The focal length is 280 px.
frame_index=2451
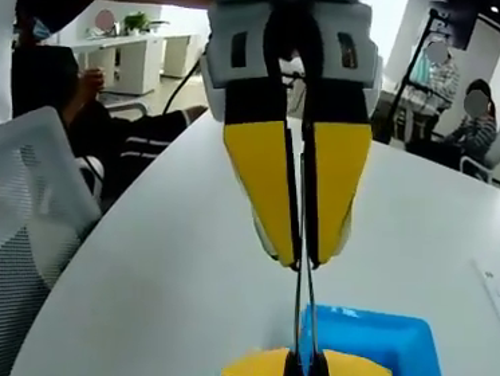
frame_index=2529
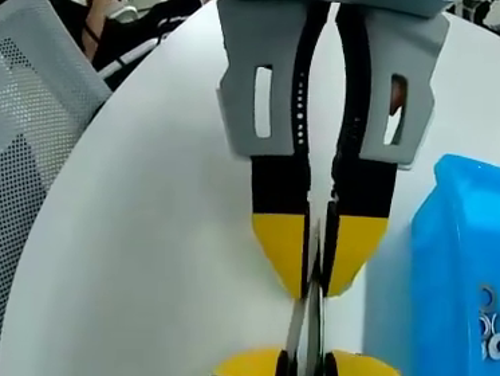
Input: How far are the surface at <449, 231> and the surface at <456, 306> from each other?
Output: approximately 3.3 centimeters
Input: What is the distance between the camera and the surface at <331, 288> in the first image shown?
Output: approximately 29.1 centimeters
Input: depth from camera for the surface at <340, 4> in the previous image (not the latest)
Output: approximately 11.8 centimeters
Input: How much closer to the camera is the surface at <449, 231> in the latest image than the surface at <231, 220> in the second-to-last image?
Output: 26.9 centimeters
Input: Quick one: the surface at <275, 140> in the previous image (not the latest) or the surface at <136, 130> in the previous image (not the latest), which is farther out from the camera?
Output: the surface at <136, 130> in the previous image (not the latest)
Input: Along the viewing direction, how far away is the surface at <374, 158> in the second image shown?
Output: approximately 9.5 centimeters
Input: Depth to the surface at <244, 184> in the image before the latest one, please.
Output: approximately 8.9 centimeters
